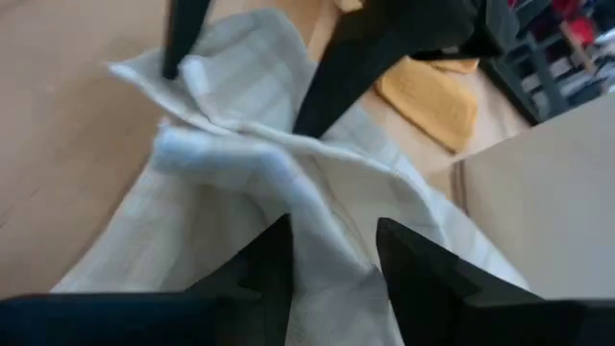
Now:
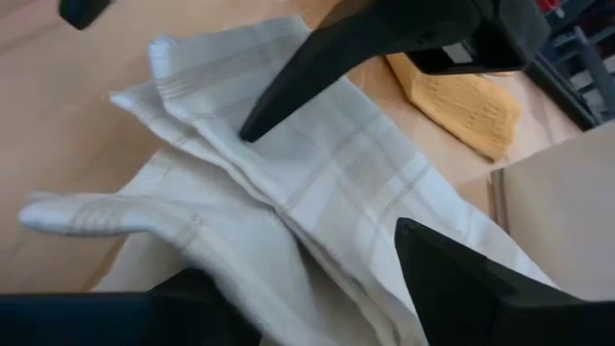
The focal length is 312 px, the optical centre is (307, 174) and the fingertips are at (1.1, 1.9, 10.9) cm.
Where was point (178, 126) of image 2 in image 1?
[180, 99]
